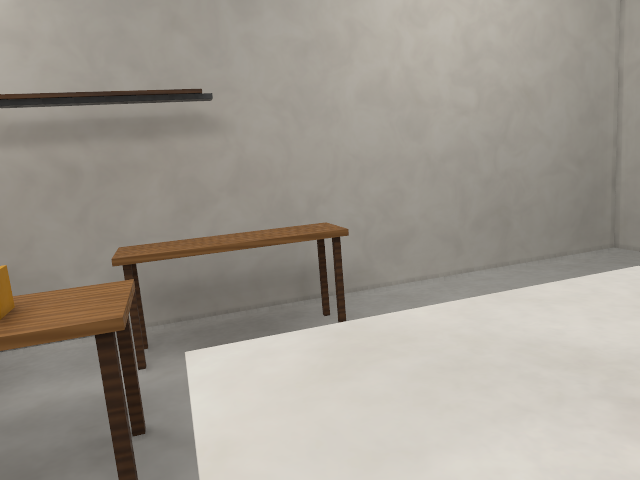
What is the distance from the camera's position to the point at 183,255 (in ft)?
10.048

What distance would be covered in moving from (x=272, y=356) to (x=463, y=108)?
14.236ft

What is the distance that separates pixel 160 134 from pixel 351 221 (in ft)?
6.054

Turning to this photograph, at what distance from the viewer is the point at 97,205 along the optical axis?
3.727 metres

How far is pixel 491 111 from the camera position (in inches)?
187.14

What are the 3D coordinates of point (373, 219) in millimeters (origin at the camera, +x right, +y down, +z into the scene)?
(515, -197, 4499)

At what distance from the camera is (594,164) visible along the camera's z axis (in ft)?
17.273

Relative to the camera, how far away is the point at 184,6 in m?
3.736

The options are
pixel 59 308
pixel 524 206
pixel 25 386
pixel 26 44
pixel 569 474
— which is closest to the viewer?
pixel 569 474

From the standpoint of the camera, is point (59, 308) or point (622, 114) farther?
point (622, 114)

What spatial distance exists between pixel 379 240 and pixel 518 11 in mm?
2706

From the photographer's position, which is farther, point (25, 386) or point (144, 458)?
point (25, 386)

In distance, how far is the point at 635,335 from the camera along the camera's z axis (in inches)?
33.20

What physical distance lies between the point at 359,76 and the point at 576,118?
2581 mm

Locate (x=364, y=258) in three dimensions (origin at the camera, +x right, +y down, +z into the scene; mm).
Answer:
(430, 179, 4524)

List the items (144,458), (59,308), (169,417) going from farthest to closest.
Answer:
1. (169,417)
2. (144,458)
3. (59,308)

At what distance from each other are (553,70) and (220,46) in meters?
3.453

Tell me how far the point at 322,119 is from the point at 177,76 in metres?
1.273

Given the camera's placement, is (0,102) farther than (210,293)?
No

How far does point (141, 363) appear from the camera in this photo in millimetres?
3103

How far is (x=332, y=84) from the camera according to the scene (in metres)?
4.198

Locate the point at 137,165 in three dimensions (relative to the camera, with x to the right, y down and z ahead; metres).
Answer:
(-1.475, -0.602, 3.781)

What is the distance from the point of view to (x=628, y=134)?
5.178 m
